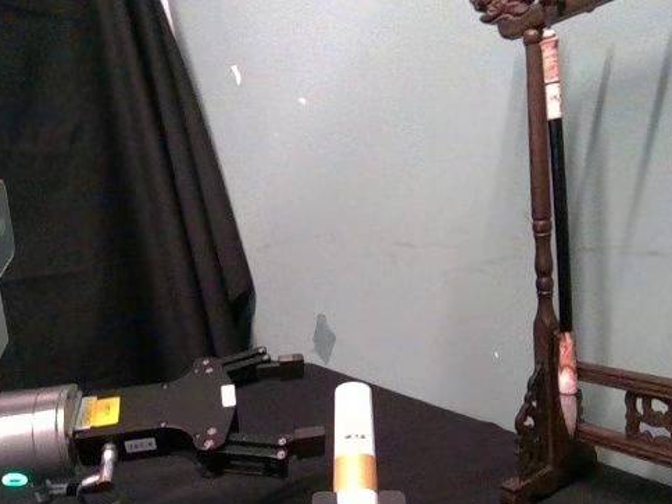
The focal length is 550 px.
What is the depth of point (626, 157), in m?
0.38
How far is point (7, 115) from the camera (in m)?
0.81
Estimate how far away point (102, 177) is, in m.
0.91
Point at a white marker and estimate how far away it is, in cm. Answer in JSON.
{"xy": [356, 489], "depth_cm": 15.7}
